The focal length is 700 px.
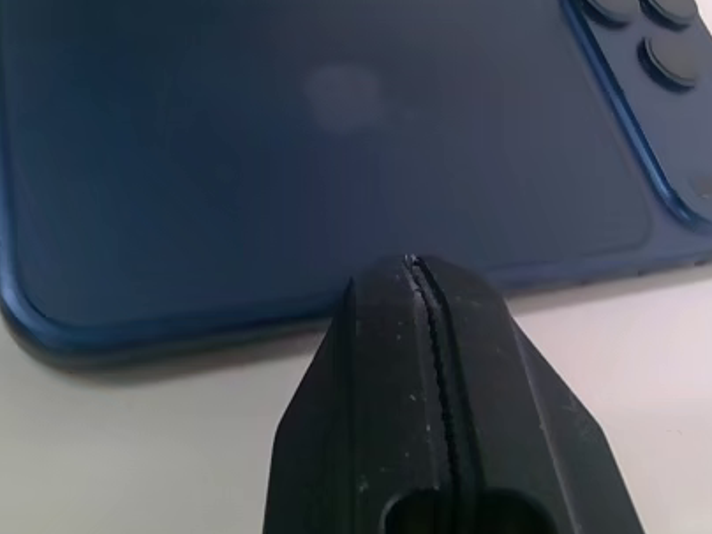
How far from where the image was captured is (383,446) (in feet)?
0.20

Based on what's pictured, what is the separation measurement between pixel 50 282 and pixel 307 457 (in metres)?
0.06

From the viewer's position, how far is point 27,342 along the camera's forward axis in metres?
0.10

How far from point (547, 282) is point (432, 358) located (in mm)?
74

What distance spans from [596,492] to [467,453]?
11 mm

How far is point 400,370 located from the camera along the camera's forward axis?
0.221 feet

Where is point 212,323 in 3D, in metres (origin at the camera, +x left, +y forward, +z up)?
(0.022, 0.105, -0.008)

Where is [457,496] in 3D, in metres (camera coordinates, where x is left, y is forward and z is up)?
(-0.008, 0.058, -0.019)

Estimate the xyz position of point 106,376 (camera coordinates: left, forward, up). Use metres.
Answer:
(0.037, 0.103, -0.016)

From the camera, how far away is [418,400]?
6.4cm

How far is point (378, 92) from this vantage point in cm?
13.6

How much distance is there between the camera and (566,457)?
6.1 centimetres

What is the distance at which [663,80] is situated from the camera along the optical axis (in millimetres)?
172

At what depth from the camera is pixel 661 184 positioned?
159 millimetres

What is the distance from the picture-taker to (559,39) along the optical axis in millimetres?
167
